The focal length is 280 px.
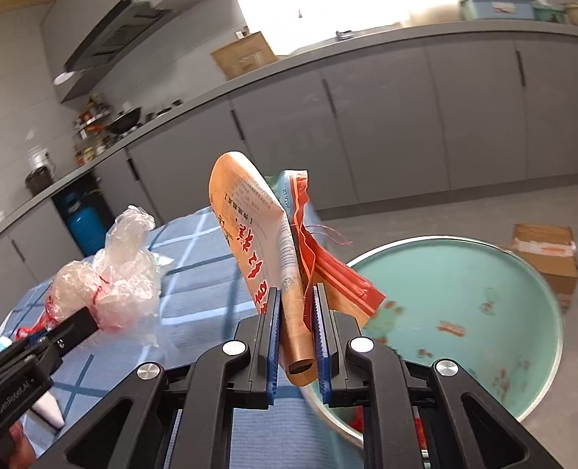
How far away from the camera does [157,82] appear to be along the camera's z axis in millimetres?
1731

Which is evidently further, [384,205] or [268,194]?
[384,205]

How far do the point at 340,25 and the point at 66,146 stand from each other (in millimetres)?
2366

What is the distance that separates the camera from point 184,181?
1467 mm

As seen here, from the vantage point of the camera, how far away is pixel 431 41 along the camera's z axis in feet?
2.473

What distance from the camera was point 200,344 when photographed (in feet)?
0.819

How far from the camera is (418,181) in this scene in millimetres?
1102

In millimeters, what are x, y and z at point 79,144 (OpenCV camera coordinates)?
(-1890, -786, 1901)

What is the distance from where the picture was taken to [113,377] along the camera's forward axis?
0.771 feet

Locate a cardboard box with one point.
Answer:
(546, 252)

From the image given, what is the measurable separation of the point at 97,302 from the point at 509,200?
1.398m

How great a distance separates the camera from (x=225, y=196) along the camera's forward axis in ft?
0.621

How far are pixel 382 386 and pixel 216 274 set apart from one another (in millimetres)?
310

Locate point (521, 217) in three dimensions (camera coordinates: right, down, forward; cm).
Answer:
(95.5, -5.8, 85.6)

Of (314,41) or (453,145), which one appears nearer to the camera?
(453,145)

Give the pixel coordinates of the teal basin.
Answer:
[454, 311]

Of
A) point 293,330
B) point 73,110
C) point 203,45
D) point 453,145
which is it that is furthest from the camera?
point 73,110

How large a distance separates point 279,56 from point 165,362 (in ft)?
5.476

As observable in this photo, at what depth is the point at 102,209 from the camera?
1.809 m
